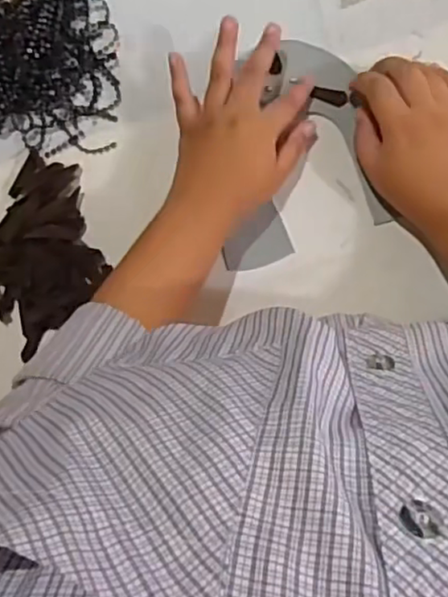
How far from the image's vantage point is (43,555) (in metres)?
0.165

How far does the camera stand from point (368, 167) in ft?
1.474

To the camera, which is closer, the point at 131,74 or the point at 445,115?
the point at 445,115

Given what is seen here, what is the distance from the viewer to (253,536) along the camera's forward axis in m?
0.180

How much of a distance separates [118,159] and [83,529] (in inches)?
14.46

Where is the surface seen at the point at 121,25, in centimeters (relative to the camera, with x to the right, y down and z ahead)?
(-8.3, -22.0, 48.8)

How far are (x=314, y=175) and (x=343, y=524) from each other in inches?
13.15

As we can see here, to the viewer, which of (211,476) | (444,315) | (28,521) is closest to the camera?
(28,521)

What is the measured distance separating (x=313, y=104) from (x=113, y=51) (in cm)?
16.6

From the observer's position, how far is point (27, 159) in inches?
19.50

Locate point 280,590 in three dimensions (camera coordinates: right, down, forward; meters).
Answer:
(0.015, 0.076, 0.168)

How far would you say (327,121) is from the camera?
0.471 meters

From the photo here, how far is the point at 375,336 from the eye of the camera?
29.6 cm

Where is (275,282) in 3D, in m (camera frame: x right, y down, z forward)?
(0.039, -0.012, 0.470)

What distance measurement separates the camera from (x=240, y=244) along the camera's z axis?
1.571 ft

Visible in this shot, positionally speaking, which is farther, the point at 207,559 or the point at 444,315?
the point at 444,315

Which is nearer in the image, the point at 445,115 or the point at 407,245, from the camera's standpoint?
the point at 445,115

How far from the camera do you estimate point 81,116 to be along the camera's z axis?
1.614ft

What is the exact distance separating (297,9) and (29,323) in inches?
12.77

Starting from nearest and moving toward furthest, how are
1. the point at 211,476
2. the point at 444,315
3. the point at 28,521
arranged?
the point at 28,521
the point at 211,476
the point at 444,315

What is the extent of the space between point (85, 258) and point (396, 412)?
311 millimetres

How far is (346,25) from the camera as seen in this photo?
47.0 cm

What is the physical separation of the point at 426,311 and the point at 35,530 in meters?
0.354
